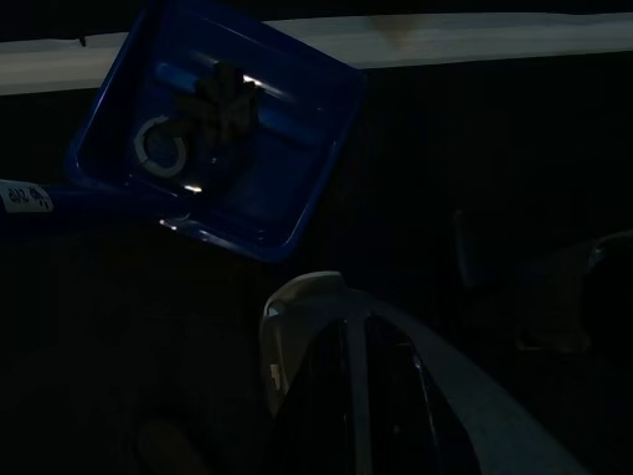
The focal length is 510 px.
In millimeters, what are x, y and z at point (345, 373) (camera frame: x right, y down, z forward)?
(5, 23, 84)

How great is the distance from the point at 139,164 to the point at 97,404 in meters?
0.278

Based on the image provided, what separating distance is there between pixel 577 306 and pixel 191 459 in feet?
1.420

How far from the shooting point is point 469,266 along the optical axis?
0.487 metres

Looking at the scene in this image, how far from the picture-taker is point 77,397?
1.793ft

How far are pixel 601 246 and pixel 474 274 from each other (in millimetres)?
187

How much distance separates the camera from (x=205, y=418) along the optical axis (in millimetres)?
555

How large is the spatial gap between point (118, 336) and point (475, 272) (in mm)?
378

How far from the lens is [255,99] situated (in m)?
0.408

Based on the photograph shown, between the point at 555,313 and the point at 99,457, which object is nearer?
the point at 555,313

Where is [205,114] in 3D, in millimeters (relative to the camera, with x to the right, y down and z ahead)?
(-88, -96, 401)

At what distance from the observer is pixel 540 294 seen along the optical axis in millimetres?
359

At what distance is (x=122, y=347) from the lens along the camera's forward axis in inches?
21.49

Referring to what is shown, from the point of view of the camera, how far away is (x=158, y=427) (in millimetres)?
553

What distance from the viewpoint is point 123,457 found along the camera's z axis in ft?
1.811

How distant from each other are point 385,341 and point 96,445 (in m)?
0.565

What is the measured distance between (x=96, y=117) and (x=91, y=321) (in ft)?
0.804

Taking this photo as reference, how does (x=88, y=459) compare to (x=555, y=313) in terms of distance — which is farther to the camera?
(x=88, y=459)

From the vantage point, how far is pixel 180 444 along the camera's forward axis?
0.553 metres

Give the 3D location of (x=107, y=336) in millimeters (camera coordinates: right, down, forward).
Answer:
(-227, 108, 543)
